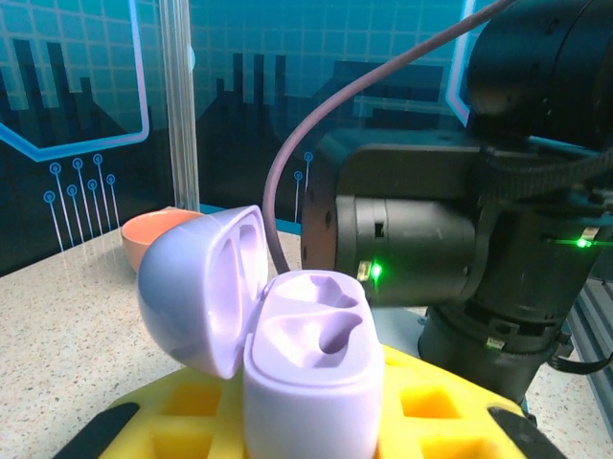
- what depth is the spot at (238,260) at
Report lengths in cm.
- About 7.0 centimetres
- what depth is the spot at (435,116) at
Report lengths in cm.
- About 58.8 centimetres
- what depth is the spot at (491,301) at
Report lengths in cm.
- About 15.8 centimetres
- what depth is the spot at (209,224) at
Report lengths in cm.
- About 6.4 centimetres
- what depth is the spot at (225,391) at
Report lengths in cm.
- About 6.7 centimetres
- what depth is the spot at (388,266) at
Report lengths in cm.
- About 12.8 centimetres
